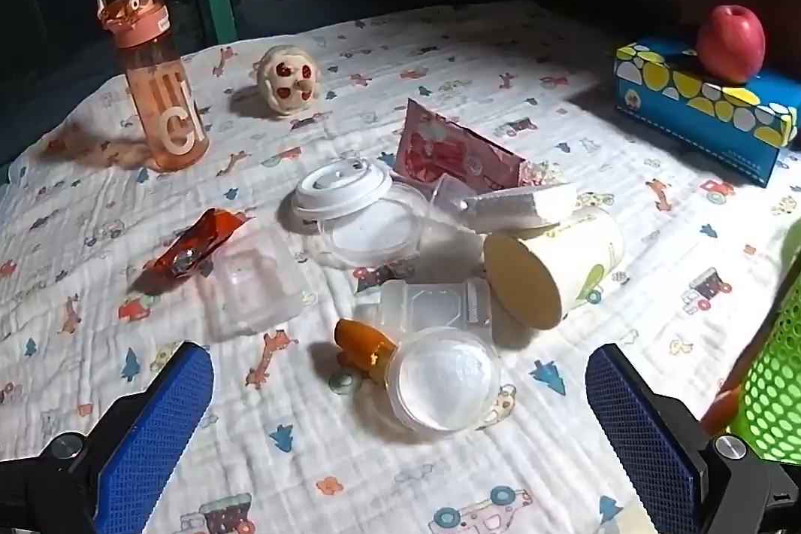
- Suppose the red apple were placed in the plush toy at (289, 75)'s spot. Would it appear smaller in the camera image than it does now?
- yes
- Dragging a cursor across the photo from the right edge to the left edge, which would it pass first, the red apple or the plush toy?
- the red apple
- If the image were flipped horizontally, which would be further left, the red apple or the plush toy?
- the red apple
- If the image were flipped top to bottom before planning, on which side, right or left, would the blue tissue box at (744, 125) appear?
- right
